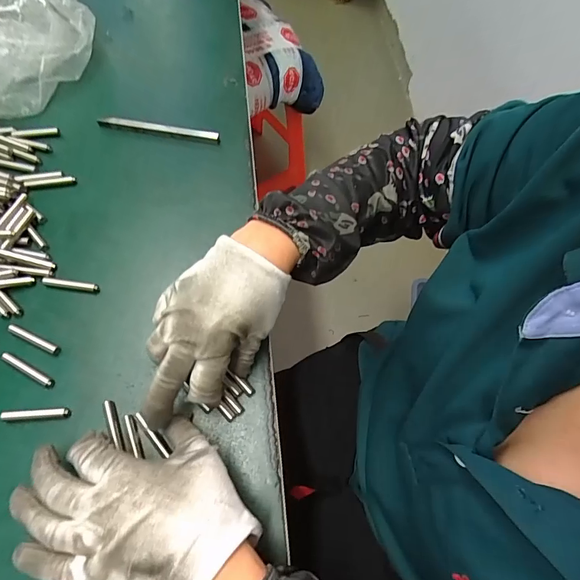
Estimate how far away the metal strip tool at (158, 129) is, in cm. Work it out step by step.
Edge pixels: (97, 119), (219, 138)
Actual size across the line of sight ~ 13.6 cm
Apparent size = sqrt((219 - 97)**2 + (138 - 119)**2) = 123 px
Focal length ~ 380 px
Distance from the camera = focal length * actual size / apparent size = 380 * 13.6 / 123 = 42.0 cm
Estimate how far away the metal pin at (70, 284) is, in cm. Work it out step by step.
Edge pixels: (41, 281), (99, 289)
Actual size across the line of sight ~ 5.3 cm
Apparent size = sqrt((99 - 41)**2 + (289 - 281)**2) = 59 px
Distance from the camera = focal length * actual size / apparent size = 380 * 5.3 / 59 = 34.1 cm
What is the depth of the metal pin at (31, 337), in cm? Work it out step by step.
Edge pixels: (8, 326), (59, 352)
Actual size across the line of sight ~ 4.9 cm
Apparent size = sqrt((59 - 8)**2 + (352 - 326)**2) = 57 px
Distance from the camera = focal length * actual size / apparent size = 380 * 4.9 / 57 = 32.7 cm
